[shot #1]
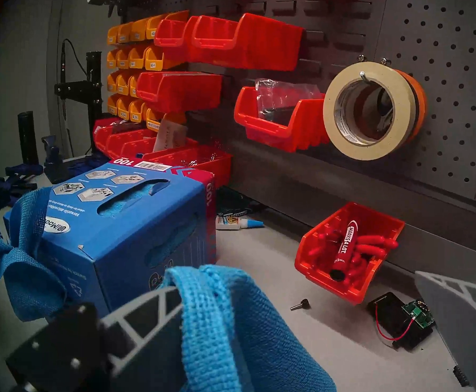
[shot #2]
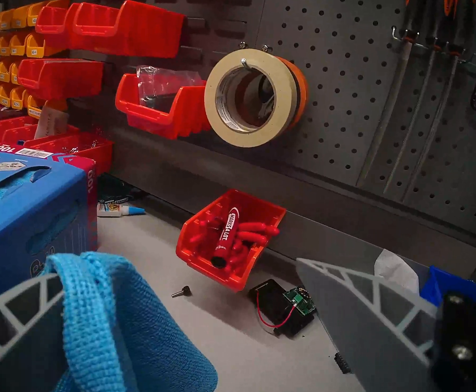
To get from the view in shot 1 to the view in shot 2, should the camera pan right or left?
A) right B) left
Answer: A
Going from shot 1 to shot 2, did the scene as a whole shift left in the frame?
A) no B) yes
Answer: B
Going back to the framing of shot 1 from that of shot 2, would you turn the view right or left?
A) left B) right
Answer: A
